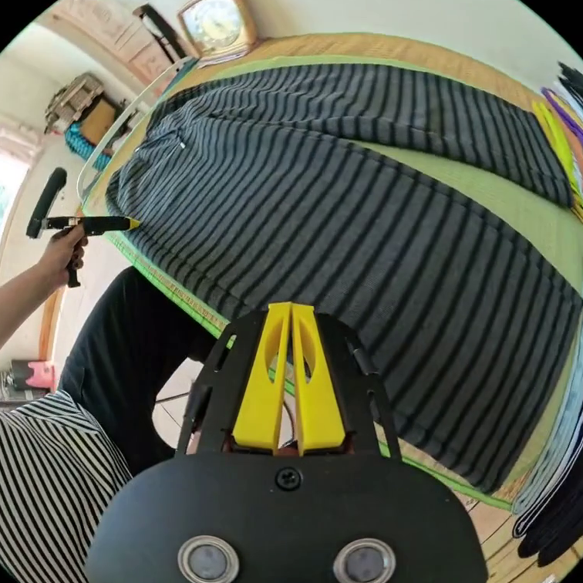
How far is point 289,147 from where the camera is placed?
0.289 m

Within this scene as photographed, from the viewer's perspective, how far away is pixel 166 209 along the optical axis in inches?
13.70

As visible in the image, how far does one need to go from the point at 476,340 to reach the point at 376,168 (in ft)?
0.767

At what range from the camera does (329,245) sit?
24.1 centimetres

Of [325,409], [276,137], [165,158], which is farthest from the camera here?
[165,158]

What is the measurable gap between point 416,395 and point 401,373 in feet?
0.086

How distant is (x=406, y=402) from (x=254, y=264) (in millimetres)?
225

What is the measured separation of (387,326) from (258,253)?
6.67 inches

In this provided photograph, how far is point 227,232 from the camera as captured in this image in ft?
0.943

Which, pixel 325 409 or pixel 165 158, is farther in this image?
pixel 165 158

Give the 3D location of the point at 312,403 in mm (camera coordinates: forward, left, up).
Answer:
(66, -7, -38)

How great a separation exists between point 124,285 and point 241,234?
261 mm

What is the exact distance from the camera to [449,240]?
20.3 cm

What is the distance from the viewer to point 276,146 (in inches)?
11.72

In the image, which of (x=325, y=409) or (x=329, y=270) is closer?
(x=325, y=409)

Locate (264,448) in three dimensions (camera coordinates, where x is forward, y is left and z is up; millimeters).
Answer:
(53, 8, -46)

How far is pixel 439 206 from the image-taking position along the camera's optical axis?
8.46 inches

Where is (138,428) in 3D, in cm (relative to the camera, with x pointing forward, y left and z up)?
(24.7, 24.5, -21.0)

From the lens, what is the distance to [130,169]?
45.7 cm

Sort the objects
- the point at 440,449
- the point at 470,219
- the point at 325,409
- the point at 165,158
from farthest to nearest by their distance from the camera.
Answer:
the point at 165,158, the point at 470,219, the point at 440,449, the point at 325,409

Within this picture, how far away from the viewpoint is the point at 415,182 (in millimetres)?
229

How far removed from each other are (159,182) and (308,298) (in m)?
0.439
